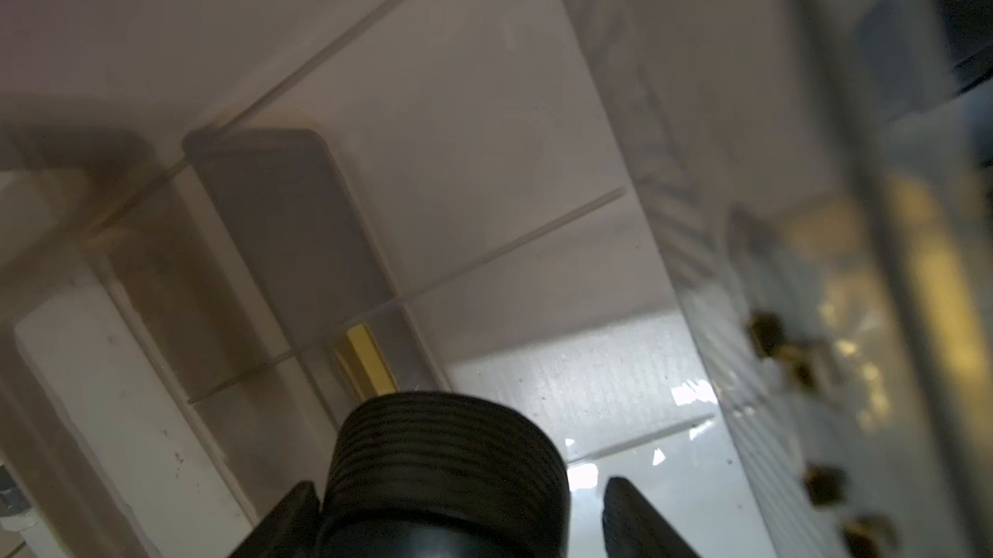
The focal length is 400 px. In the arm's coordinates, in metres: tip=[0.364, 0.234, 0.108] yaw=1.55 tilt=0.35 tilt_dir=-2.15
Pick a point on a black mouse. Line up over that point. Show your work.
Black mouse: pixel (446, 520)
Where the gripper would land: (456, 507)
Error right in the image: about 0.004 m
Error up in the image: about 0.015 m (measured parallel to the ground, though from here the point appears below the landing spot)
Image right, in the arm's axes = (cos(yaw), sin(yaw)) = (cos(1.55), sin(1.55)) = (0.021, 1.000)
Image up, in the arm's axes = (-sin(yaw), cos(yaw)) = (-1.000, 0.021)
Move = error right * image right + error up * image up = 0.004 * (0.021, 1.000) + 0.015 * (-1.000, 0.021) = (-0.015, 0.004) m
Target = tip + move = (0.364, 0.234) + (-0.015, 0.004) = (0.349, 0.238) m
Length of the move = sqrt((-0.015)^2 + 0.004^2) = 0.016 m
Lined up before the move (within 0.02 m)? 0.016 < 0.02, so yes
